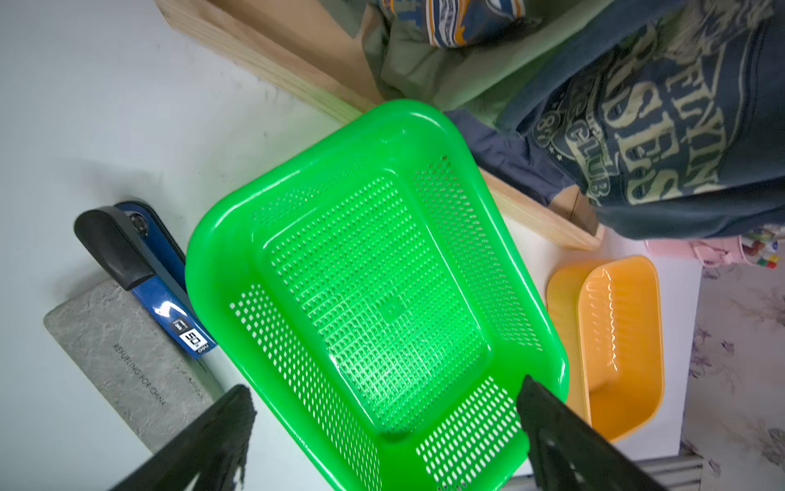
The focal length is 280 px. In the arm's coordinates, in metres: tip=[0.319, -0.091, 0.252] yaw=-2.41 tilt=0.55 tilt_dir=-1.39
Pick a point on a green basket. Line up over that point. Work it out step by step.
Green basket: pixel (366, 300)
Where the gripper would land: (326, 287)
Gap right in the picture ≈ 0.048 m
Gap up in the picture ≈ -0.019 m
Picture right, in the arm's axes = (cos(yaw), sin(yaw)) = (cos(-2.41), sin(-2.41)) = (-0.744, -0.668)
Picture up, in the arm's axes = (-sin(yaw), cos(yaw)) = (0.668, -0.744)
Move = gap right · picture right + gap up · picture up = 0.048 · (-0.744, -0.668) + (-0.019) · (0.668, -0.744) = (-0.048, -0.018) m
Goal = tip + move = (0.319, -0.091) + (-0.048, -0.018) = (0.271, -0.109) m
Length of the move = √((-0.048)² + (-0.018)²) = 0.051 m
Lined up before moving (within 0.02 m)? 0.051 ≥ 0.02, so no
